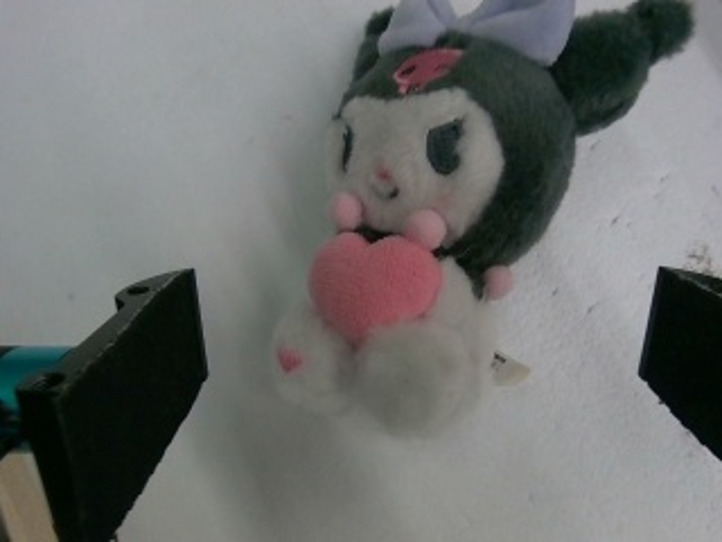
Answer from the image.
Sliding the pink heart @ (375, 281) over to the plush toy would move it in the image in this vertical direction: up.
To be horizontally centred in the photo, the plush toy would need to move left.
